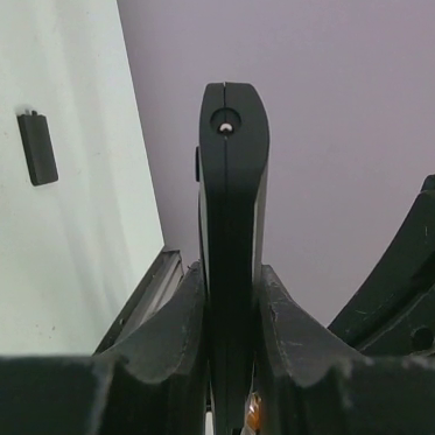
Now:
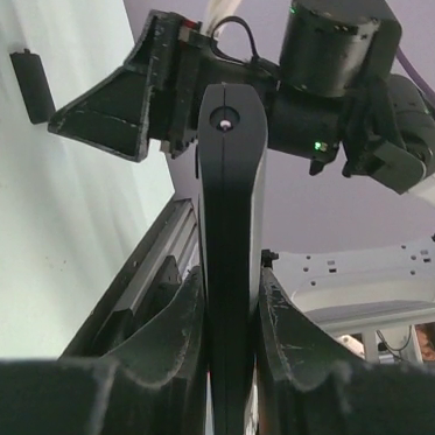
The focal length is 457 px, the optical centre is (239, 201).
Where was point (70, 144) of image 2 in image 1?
[66, 205]
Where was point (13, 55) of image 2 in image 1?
[20, 117]
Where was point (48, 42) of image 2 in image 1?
[54, 102]
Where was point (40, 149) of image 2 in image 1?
[38, 213]
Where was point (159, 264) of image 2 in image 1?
[146, 318]
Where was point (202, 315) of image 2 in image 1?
on the gripper
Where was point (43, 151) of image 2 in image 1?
[41, 214]
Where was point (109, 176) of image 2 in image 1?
[102, 234]
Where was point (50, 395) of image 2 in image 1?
on the gripper
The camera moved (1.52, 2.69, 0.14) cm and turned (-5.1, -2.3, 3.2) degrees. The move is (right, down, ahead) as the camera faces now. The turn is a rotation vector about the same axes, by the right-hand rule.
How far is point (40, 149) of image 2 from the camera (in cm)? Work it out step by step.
In image 1: (38, 213)
Lens distortion: small
With the camera's turn undone = (38, 213) rotated by (5.1, 2.3, -3.2) degrees = (59, 183)
Parallax in y = 183 − 149 = 34 px
Pixels from centre = 183 − 201 = -18 px
Depth = (focal length × move down − pixels from centre × move ahead) ÷ parallax = (457 × 2.69 − (-18) × 0.14) ÷ 34 = (1229.33 − (-2.52)) ÷ 34 = 1231.85 ÷ 34 = 36.2 cm
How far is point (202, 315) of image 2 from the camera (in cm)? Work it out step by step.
In image 1: it moves with the camera, so can't triangulate
Estimated depth ≈ 10.7 cm
